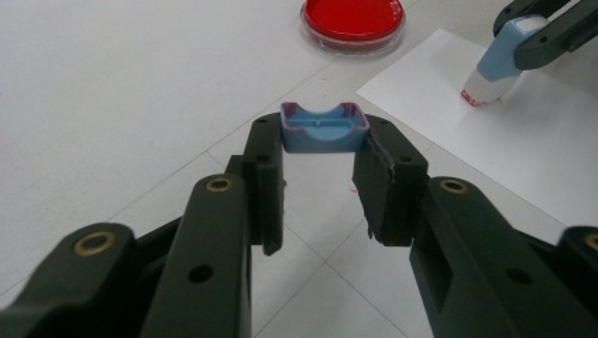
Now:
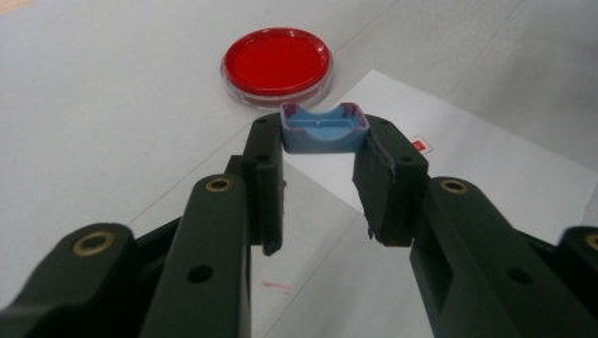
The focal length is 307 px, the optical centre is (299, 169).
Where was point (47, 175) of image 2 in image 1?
[145, 93]
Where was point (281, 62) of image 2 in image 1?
[356, 13]
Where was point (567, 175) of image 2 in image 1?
out of view
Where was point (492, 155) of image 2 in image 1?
[557, 107]
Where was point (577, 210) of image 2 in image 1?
out of view
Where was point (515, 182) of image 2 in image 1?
[579, 131]
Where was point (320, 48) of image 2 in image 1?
[393, 3]
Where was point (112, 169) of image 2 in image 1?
[203, 93]
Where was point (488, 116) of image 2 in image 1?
[554, 74]
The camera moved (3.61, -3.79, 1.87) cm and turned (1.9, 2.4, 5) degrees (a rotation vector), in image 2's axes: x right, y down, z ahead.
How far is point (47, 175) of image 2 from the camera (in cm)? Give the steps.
Match in image 1: (145, 93)
Lens distortion: small
Without the rotation = (145, 93) rotated by (-1.9, -2.4, -5) degrees = (124, 117)
Disparity in x = 124 - 47 = 77 px
Pixels from centre = 124 - 299 = -175 px
Depth = (focal length · move right - pixels from centre · move ahead) / disparity = (307 · 3.61 - (-175) · 1.87) / 77 = (1108.27 - (-327.25)) / 77 = 1435.52 / 77 = 18.6 cm
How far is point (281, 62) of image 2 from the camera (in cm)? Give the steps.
Match in image 1: (356, 13)
Lens distortion: small
Without the rotation = (356, 13) rotated by (-1.9, -2.4, -5) degrees = (329, 23)
Disparity in x = 329 - 281 = 48 px
Pixels from centre = 329 - 299 = 30 px
Depth = (focal length · move right - pixels from centre · move ahead) / disparity = (307 · 3.61 - 30 · 1.87) / 48 = (1108.27 - 56.1) / 48 = 1052.17 / 48 = 21.9 cm
